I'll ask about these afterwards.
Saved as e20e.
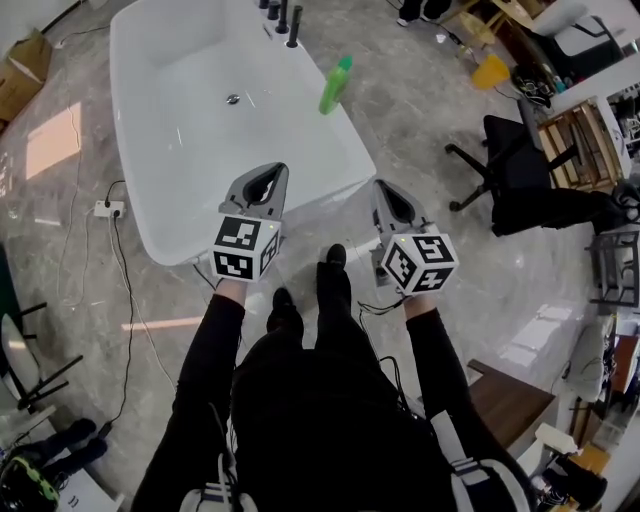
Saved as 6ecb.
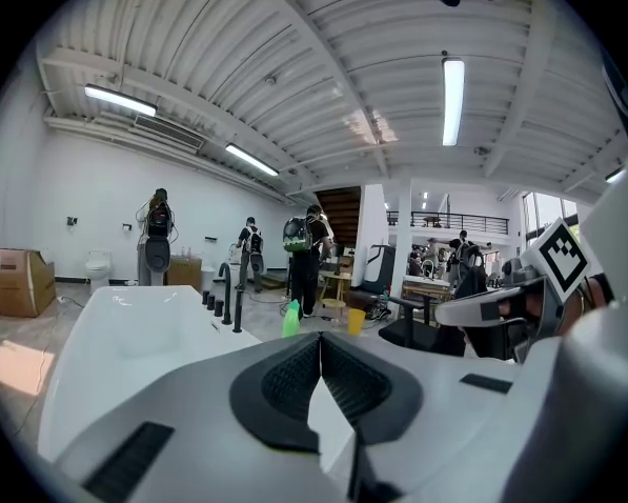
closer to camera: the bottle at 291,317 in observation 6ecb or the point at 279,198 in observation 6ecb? the bottle at 291,317 in observation 6ecb
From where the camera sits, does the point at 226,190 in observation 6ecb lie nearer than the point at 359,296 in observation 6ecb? no
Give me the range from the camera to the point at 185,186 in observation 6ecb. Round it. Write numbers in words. two hundred sixty centimetres
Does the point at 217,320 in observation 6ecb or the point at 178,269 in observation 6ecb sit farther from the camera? the point at 178,269 in observation 6ecb
